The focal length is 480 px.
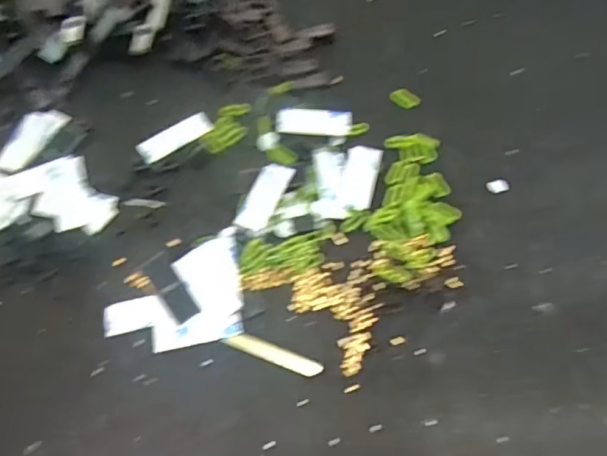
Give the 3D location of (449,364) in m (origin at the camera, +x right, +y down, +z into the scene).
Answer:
(0.090, 0.084, 0.297)

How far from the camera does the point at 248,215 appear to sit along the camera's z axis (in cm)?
33.2

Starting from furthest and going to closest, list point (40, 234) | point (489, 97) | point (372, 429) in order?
point (489, 97), point (40, 234), point (372, 429)

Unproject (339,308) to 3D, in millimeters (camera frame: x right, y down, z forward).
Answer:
(23, 52, 310)

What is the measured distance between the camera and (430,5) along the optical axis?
42.0cm

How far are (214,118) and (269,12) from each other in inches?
4.37

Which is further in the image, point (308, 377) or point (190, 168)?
point (190, 168)

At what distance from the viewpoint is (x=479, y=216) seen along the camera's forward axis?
1.102 ft

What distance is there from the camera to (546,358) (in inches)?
11.68

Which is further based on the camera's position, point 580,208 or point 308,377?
point 580,208

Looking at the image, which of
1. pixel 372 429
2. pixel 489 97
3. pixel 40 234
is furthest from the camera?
pixel 489 97

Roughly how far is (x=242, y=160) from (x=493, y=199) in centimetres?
18.2

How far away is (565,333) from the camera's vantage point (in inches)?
11.89

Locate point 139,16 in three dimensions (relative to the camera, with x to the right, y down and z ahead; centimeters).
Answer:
(-13.2, -17.0, 38.8)

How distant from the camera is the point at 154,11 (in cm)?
38.8

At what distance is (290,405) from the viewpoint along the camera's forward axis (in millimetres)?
287

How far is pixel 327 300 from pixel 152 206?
0.459ft

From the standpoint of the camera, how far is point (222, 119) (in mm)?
370

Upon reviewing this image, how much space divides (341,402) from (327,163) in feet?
0.53

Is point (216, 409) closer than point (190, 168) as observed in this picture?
Yes

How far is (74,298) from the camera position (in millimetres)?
315

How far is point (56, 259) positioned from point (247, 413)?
0.16 m

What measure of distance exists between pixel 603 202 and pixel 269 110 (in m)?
0.25
